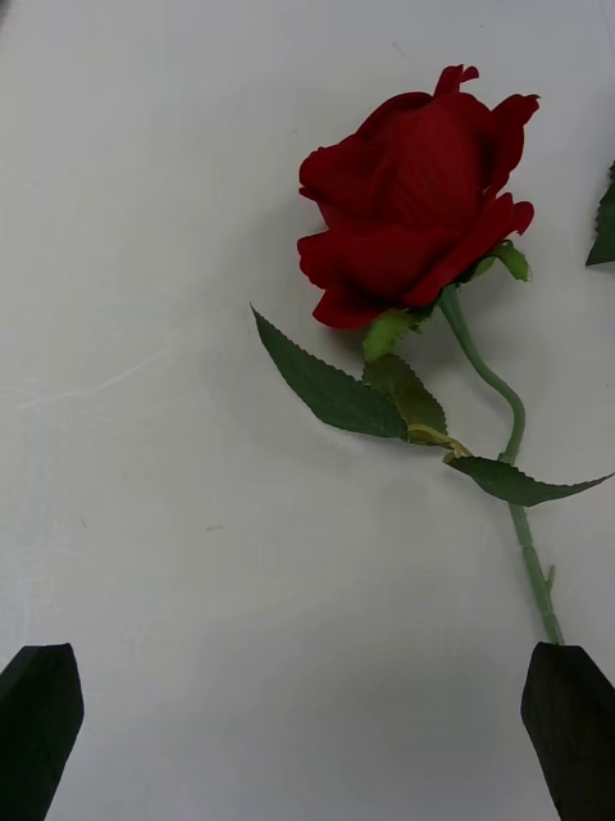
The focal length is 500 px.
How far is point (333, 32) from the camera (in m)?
0.21
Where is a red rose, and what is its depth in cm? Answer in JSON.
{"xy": [419, 193], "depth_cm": 14.8}
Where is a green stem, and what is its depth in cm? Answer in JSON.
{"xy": [449, 303], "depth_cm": 18.9}
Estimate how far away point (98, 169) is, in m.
0.20
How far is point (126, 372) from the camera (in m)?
0.21
